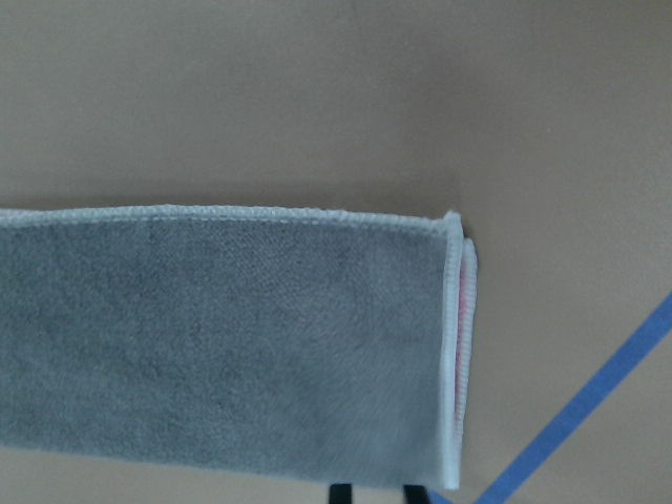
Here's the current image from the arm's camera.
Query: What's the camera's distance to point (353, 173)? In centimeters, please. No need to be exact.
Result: Approx. 19 cm
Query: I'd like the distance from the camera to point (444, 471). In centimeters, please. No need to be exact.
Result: Approx. 21 cm
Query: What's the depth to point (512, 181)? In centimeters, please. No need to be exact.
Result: Approx. 18 cm
